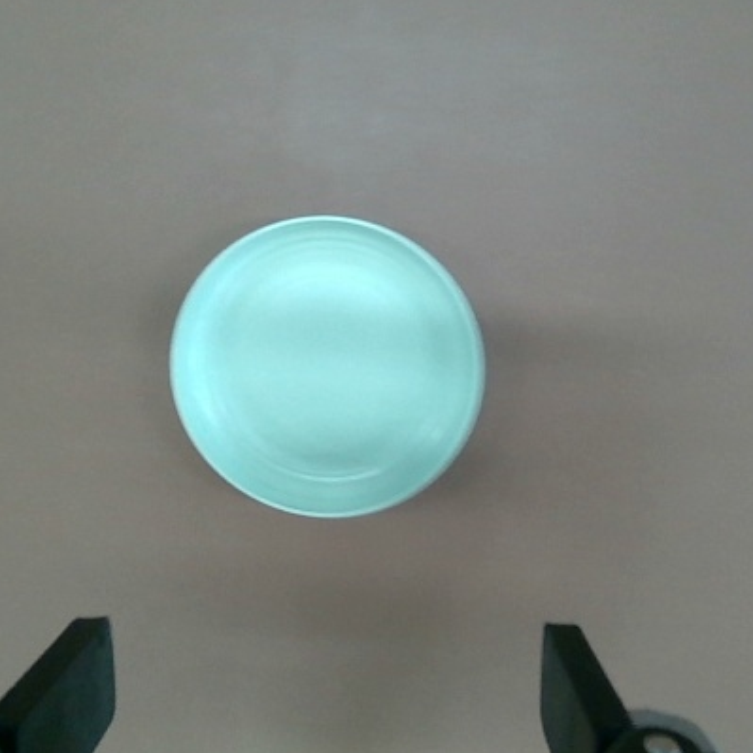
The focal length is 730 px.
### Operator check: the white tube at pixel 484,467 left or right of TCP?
I can't find the white tube in this picture.

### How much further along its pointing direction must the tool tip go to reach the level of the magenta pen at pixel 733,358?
This image doesn't seem to have a magenta pen in it.

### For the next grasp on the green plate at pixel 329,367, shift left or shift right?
Left.

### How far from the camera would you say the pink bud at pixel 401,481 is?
This image doesn't seem to have a pink bud in it.

